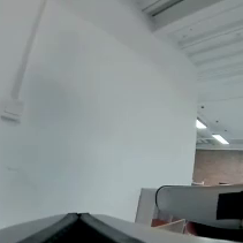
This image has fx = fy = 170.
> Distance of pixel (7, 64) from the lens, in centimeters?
67.3 centimeters
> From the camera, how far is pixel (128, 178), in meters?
1.215 meters
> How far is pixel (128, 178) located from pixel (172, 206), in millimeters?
1141 millimeters
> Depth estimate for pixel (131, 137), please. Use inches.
49.5 inches
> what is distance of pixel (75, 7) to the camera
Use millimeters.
985 millimeters
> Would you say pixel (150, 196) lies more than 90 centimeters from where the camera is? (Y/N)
Y
